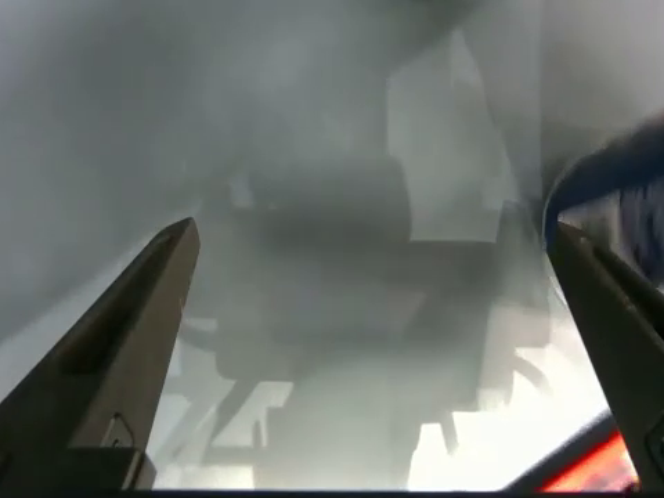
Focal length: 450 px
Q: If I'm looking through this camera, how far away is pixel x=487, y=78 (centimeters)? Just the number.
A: 15.7
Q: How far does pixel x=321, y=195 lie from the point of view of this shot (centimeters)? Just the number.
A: 15.7
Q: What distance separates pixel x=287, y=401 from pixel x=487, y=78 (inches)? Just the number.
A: 5.1
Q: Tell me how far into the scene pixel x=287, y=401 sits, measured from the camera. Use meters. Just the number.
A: 0.151
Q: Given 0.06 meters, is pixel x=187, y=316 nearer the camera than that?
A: no
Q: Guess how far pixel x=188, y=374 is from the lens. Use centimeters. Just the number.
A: 15.5
